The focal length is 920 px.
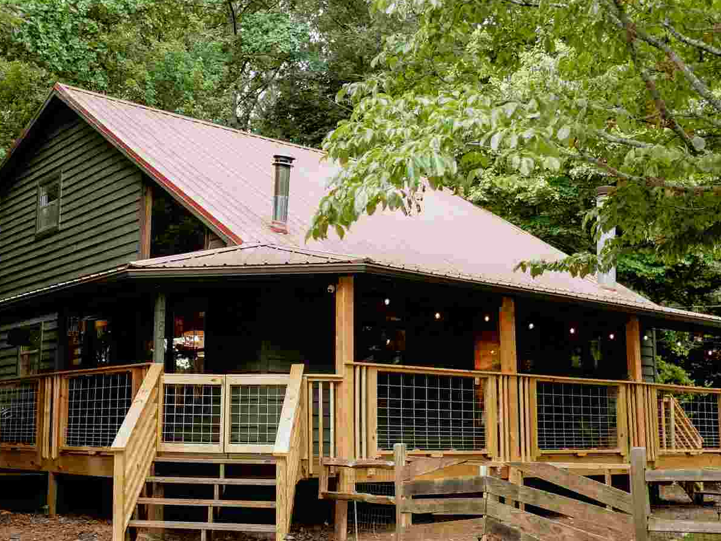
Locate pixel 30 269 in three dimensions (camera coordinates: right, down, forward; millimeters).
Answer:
(-6427, -14, 17482)

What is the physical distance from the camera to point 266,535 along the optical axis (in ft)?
35.7

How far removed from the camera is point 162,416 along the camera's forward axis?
10.5m

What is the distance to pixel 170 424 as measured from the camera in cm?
1158

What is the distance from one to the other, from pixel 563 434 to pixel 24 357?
33.1ft

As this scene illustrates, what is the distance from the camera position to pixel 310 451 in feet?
35.2

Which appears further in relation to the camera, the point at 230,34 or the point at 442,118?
the point at 230,34

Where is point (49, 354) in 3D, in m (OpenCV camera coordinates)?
(-5.71, 1.55, 16.49)

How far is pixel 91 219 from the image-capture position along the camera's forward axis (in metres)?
15.9

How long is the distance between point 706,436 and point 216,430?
35.4 feet

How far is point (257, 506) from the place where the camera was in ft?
29.6

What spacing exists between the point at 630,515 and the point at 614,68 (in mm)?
4101

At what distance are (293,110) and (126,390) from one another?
908 inches

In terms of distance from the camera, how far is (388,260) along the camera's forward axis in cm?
1163

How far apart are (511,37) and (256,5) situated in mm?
28465

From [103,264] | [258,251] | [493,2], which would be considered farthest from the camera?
[103,264]

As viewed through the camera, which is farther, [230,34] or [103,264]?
[230,34]

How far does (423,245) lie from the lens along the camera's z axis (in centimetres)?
1477

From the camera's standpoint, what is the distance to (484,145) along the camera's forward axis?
6.80 meters

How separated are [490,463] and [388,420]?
139 cm

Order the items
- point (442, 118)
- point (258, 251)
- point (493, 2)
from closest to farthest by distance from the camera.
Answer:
point (442, 118) < point (493, 2) < point (258, 251)

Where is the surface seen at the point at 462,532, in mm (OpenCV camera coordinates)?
(925, 2400, 8479)

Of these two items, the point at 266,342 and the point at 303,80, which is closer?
the point at 266,342
